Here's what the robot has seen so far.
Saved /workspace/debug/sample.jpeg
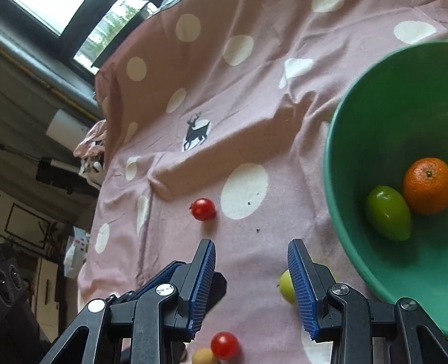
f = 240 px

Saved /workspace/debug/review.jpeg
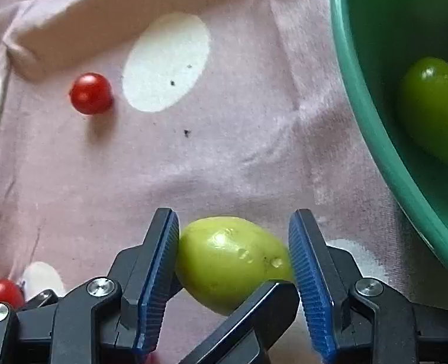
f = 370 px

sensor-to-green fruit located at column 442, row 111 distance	11.3 cm
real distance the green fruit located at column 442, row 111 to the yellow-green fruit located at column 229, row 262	9.1 cm
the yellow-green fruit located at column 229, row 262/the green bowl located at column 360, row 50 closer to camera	the green bowl
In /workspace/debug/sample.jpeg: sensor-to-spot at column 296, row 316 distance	16.4 cm
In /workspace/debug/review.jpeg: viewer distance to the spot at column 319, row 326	7.7 cm
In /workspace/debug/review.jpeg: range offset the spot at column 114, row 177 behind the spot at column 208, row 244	10.3 cm
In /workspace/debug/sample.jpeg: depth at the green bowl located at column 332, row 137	13.6 cm
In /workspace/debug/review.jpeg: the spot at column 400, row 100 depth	12.6 cm
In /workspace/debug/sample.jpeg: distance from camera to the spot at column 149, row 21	47.0 cm
